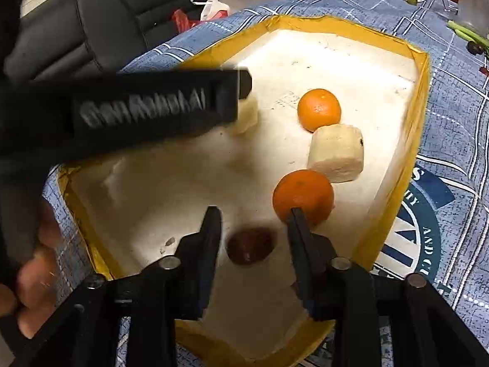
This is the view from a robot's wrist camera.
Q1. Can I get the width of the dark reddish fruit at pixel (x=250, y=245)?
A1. 3.0 centimetres

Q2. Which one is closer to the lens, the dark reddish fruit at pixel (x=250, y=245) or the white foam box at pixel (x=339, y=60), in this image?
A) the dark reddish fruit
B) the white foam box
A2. A) the dark reddish fruit

